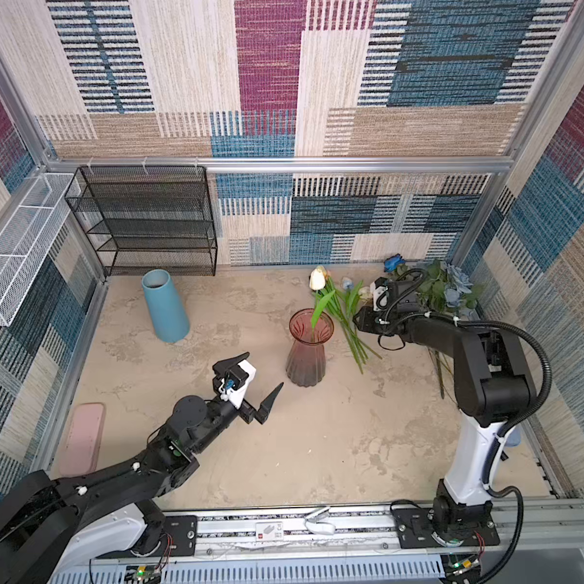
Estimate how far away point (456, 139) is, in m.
0.96
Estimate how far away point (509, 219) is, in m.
1.01
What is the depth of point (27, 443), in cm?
87.1
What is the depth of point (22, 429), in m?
0.85
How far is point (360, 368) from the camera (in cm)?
99.7
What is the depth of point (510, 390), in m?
0.54
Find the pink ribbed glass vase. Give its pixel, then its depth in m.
(305, 367), 1.017 m
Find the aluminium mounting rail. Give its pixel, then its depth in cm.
(554, 532), 75.8 cm
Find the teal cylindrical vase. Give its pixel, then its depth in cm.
(168, 317), 97.4 cm
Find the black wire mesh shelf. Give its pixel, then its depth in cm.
(137, 221), 112.9 cm
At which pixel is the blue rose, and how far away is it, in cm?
(390, 264), 119.0 cm
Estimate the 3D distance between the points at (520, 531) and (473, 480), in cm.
24.0
